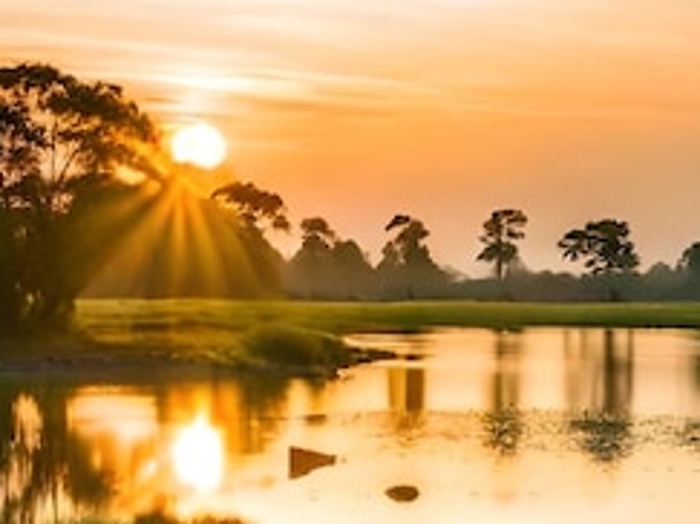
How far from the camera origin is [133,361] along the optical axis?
76357mm

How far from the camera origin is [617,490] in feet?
110

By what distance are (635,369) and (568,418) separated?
2741cm

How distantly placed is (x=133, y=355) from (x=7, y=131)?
1356 centimetres

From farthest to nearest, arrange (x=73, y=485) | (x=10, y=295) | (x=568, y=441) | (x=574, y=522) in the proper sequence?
(x=10, y=295)
(x=568, y=441)
(x=73, y=485)
(x=574, y=522)

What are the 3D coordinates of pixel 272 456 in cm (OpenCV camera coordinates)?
(-196, 496, 3990)

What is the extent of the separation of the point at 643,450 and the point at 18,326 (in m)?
45.8

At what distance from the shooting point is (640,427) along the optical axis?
4729 centimetres

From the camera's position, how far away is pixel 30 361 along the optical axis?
75.3 meters

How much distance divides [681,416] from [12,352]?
124ft

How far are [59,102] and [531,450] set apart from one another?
45.4m

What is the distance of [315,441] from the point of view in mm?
43492

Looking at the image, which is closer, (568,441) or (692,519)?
(692,519)

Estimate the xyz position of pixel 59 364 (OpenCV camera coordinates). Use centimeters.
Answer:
(-1373, 486, 7504)

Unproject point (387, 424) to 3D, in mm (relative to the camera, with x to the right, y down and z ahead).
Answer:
(1168, 5030, 48096)

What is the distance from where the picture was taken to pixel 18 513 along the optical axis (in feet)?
100

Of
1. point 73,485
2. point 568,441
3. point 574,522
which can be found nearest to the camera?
point 574,522

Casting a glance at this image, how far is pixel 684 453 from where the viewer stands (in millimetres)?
40409

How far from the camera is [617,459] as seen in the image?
129 ft

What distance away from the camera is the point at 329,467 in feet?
123

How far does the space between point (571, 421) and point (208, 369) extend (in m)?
29.0

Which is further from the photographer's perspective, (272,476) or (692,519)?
(272,476)
